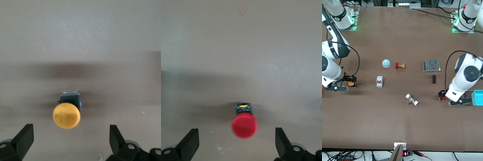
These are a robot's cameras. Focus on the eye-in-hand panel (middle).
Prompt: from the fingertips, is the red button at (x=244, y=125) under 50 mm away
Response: Yes

